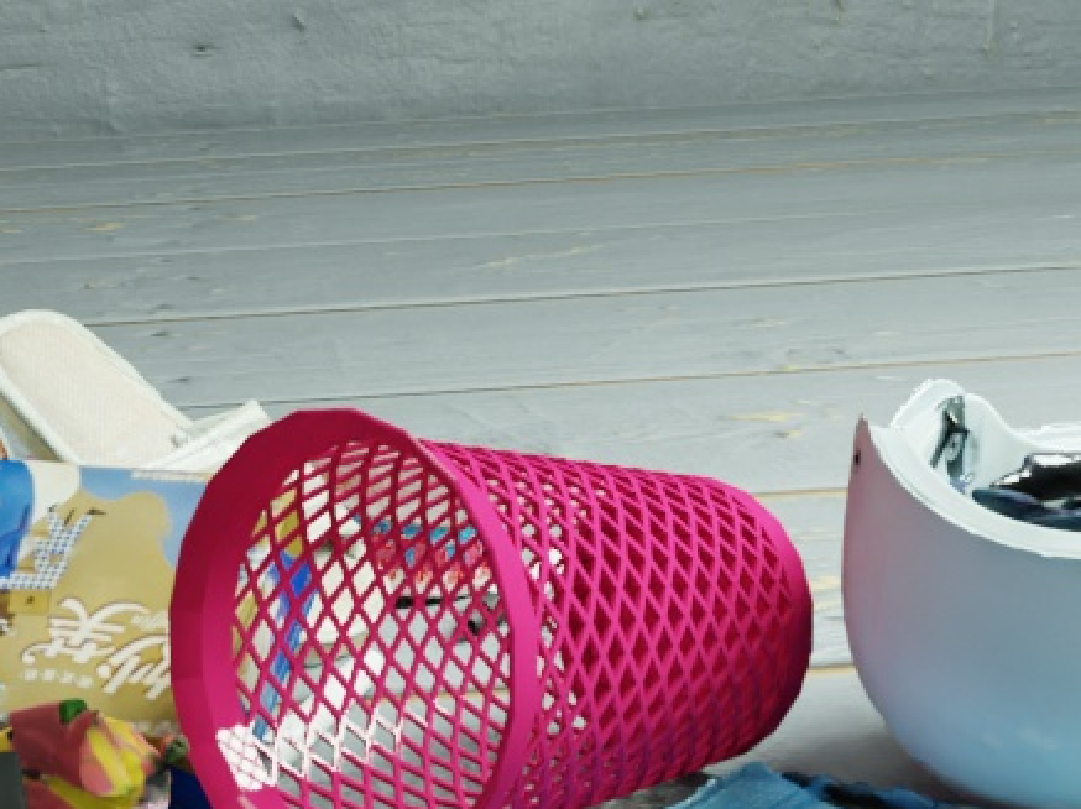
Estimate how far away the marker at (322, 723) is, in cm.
105.8
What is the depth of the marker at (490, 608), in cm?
120.1
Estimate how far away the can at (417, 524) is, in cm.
124.9
